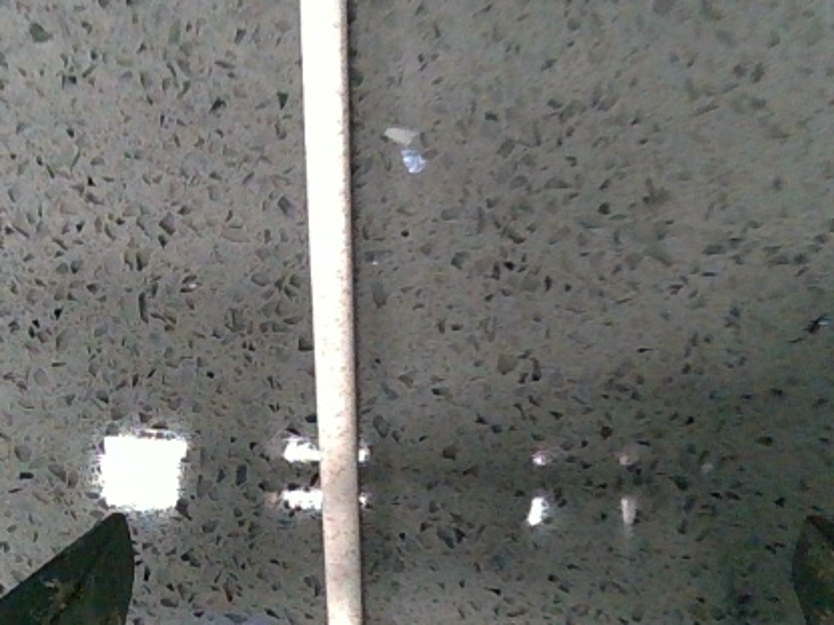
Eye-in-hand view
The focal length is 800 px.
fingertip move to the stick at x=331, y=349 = 1.6 cm to the left, 1.0 cm up, 3.0 cm forward
